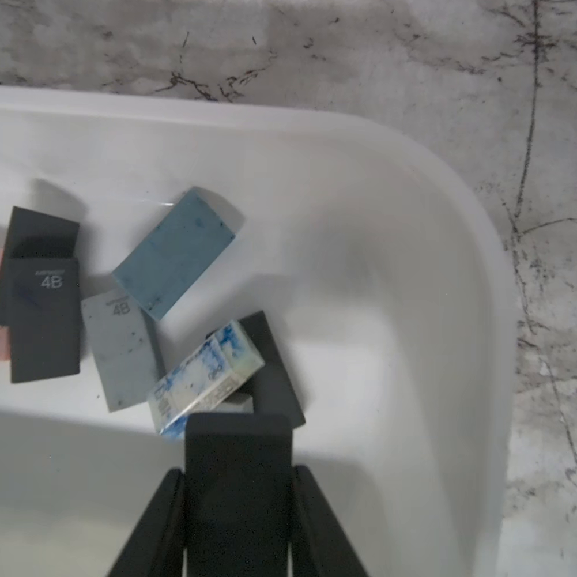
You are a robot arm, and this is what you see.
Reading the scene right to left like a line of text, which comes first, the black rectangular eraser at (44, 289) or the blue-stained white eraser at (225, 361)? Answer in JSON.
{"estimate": "the blue-stained white eraser"}
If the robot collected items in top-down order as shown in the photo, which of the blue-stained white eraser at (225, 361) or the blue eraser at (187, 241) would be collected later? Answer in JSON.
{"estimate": "the blue-stained white eraser"}
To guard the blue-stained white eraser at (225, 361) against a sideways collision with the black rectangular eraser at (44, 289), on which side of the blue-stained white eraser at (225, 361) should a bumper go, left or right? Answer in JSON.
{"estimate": "left"}
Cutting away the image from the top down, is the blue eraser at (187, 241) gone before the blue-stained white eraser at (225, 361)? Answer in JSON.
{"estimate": "yes"}
